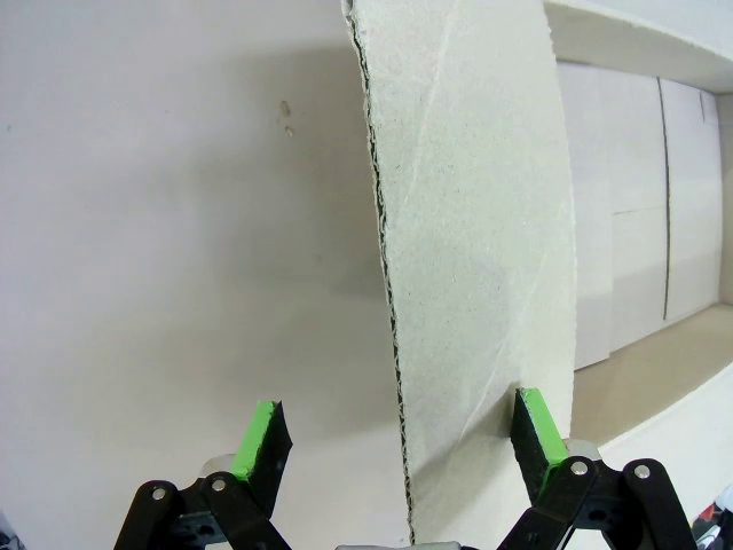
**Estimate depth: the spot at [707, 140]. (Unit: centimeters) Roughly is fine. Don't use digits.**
thirty-two centimetres

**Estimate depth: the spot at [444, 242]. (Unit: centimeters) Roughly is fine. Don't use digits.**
twelve centimetres

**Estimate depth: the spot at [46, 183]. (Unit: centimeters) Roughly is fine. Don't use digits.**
twenty centimetres

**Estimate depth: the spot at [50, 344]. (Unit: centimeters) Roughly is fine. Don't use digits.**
twenty-two centimetres

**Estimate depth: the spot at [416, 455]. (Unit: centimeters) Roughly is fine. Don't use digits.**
thirteen centimetres

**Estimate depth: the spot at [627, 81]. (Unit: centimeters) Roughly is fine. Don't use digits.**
twenty-eight centimetres

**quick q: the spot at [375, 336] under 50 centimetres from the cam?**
yes

